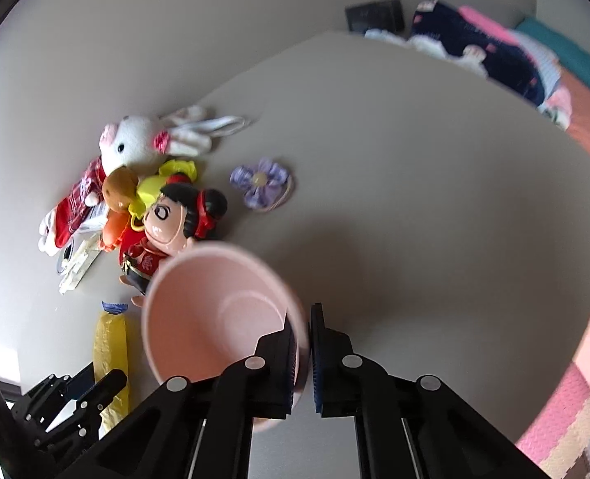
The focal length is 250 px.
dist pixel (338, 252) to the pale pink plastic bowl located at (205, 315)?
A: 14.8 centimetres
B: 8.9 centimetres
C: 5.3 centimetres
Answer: B
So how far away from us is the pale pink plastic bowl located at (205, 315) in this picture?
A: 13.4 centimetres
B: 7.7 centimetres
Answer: A
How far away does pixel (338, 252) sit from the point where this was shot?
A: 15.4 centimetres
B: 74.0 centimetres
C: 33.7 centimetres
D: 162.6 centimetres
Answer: A
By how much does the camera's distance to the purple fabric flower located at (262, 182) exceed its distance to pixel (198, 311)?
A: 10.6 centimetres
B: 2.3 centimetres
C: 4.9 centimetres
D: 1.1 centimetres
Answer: C
